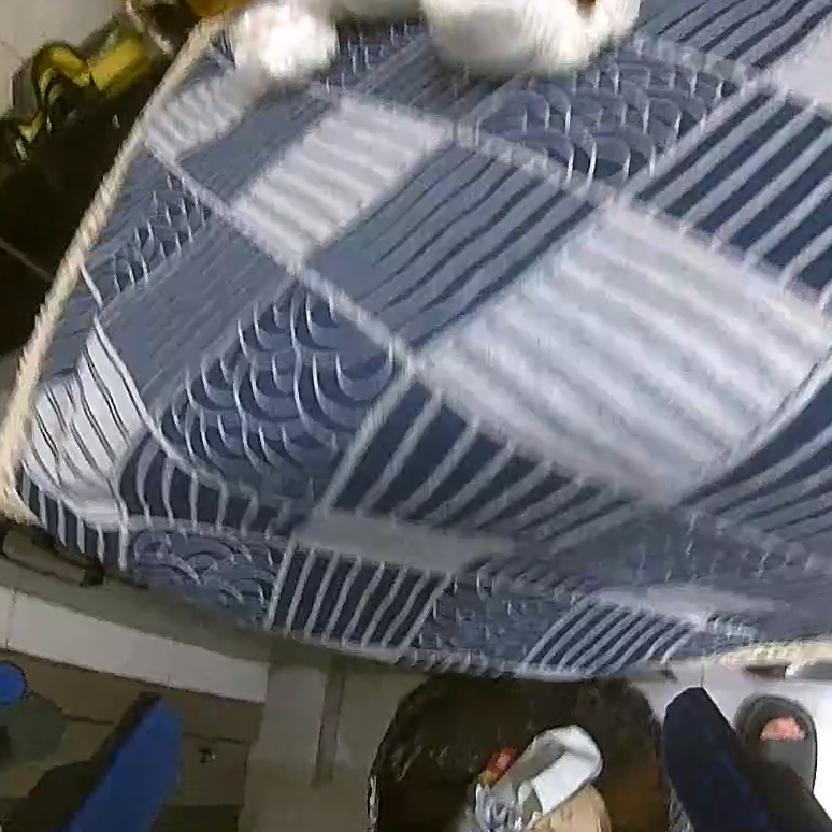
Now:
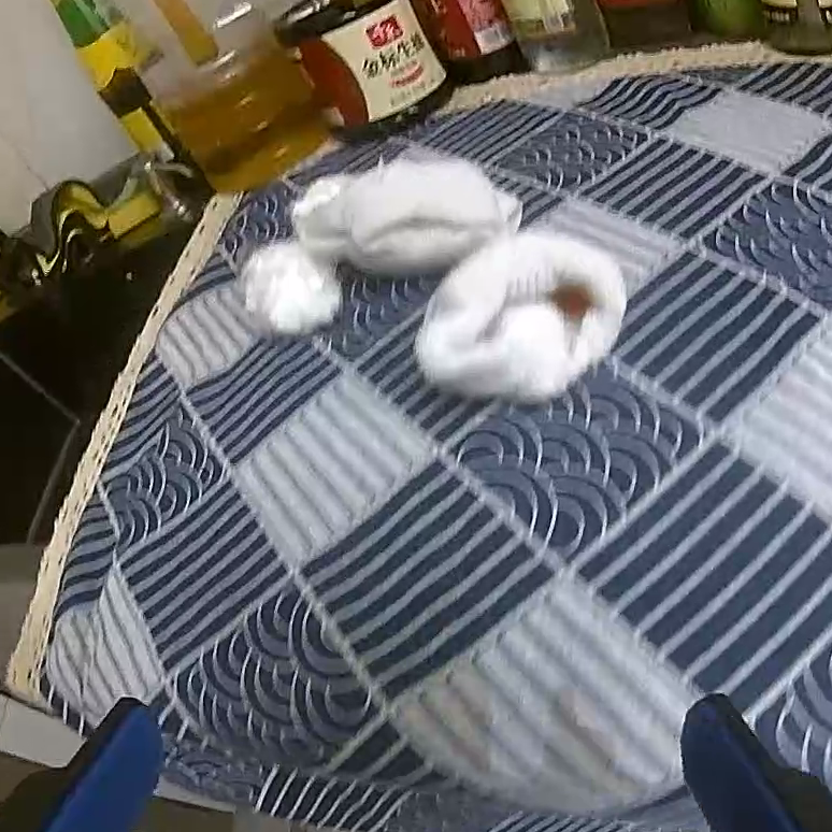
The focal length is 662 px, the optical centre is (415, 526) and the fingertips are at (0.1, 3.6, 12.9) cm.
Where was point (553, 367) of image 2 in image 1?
[571, 31]
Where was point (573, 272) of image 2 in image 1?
out of view
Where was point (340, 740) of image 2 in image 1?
[356, 420]
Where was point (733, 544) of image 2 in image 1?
[801, 166]
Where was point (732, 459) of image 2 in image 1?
[780, 102]
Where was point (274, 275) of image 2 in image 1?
[264, 27]
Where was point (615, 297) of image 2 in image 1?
out of view
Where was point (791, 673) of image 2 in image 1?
out of view
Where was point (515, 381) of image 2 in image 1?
[532, 41]
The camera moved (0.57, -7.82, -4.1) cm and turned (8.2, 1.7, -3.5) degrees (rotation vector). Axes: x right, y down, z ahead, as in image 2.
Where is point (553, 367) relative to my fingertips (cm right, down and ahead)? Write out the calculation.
Same point in image 1: (571, 31)
Lens distortion: too large to triangulate
Depth ≈ 23.9 cm
Right of the camera ≈ 5.2 cm
Down from the camera ≈ -6.0 cm
Offset = (right, down, depth) - fingertips = (5.2, -6.0, 23.9) - (0.1, 3.6, 12.9) = (5.1, -9.6, 11.0) cm
Between the fingers? no
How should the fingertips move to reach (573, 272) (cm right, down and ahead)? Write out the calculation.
Same point in image 1: out of view, so can't triangulate
Depth ≈ 22.0 cm
Right of the camera ≈ 5.7 cm
Down from the camera ≈ -9.1 cm
Offset = (right, down, depth) - fingertips = (5.7, -9.1, 22.0) - (0.1, 3.6, 12.9) = (5.6, -12.7, 9.1) cm
Between the fingers? no
